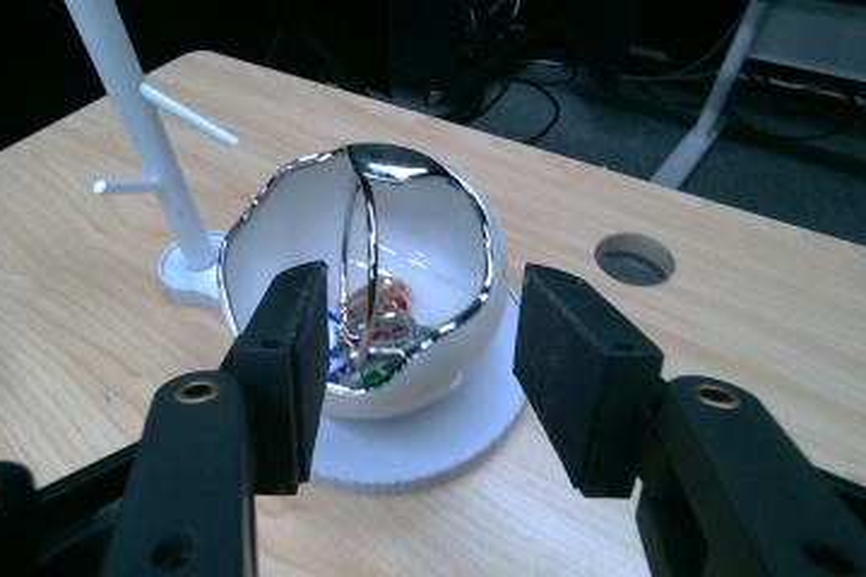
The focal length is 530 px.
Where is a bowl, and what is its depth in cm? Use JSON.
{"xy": [412, 282], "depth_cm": 29.6}
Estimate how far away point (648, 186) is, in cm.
39.2
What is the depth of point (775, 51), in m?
1.280
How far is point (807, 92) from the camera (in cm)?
162.4
